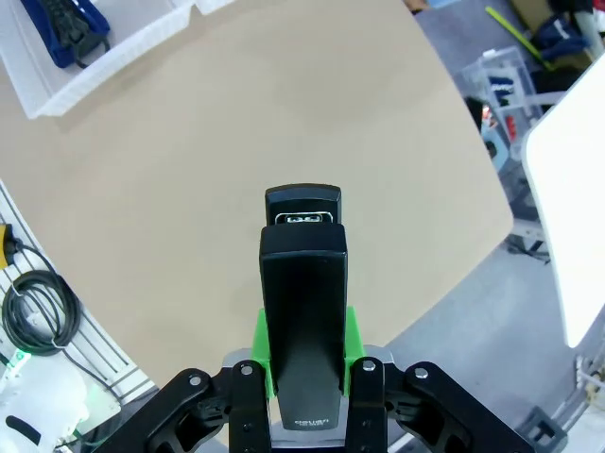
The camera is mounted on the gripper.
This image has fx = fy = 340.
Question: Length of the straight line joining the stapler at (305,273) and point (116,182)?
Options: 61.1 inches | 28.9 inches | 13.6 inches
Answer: 13.6 inches

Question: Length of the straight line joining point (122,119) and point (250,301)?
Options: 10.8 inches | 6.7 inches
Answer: 10.8 inches

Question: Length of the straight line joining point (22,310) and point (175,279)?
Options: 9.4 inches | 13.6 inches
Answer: 13.6 inches

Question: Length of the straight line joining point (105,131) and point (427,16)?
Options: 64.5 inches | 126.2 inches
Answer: 64.5 inches

